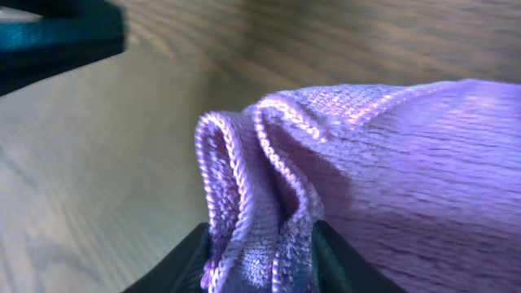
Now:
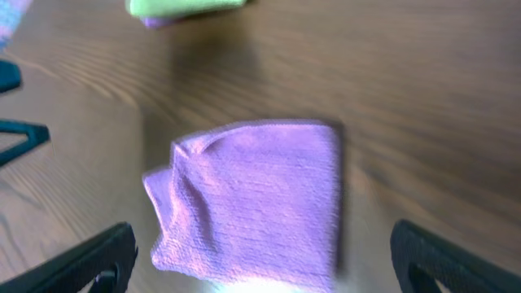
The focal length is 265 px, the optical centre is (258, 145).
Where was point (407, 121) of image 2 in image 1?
out of view
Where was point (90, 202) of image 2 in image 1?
[95, 187]
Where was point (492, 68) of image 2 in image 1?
out of view
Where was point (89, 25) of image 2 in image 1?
out of view
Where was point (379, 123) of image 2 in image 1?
out of view
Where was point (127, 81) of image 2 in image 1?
[162, 23]
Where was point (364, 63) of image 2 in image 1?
out of view
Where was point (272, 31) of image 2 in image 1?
out of view
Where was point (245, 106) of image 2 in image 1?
[362, 60]
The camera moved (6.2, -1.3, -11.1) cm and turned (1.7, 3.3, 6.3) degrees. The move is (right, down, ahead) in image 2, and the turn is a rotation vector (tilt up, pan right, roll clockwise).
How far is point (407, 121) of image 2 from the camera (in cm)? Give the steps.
Same point in image 1: out of view, so can't triangulate
Depth by eye ≈ 21.0 cm
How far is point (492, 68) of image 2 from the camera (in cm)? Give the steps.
Same point in image 1: out of view, so can't triangulate
Depth by eye ≈ 19.6 cm
